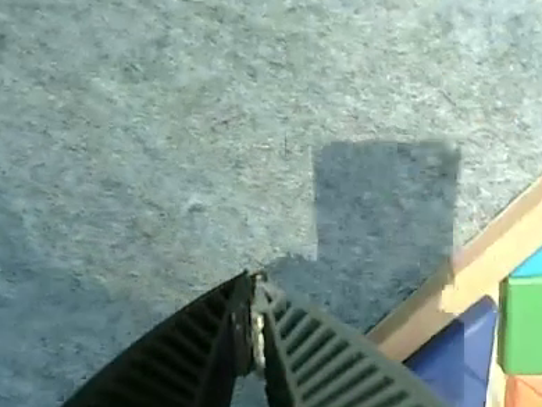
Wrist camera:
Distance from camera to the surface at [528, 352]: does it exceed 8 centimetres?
Yes.
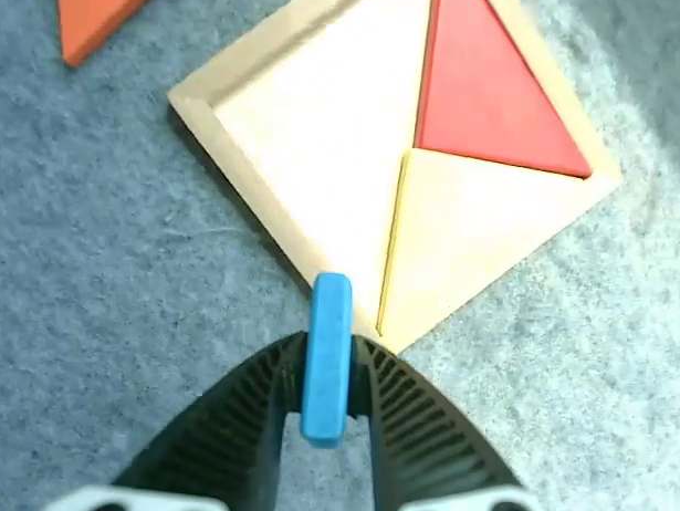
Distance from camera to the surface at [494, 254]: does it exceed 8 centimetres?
Yes.
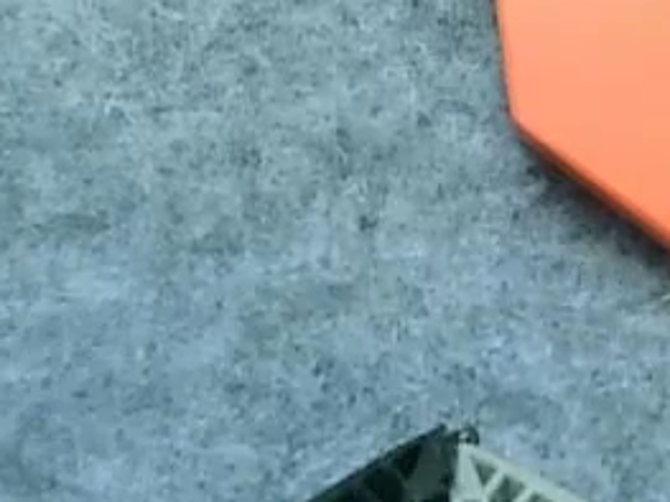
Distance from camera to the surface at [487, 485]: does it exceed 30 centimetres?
No.
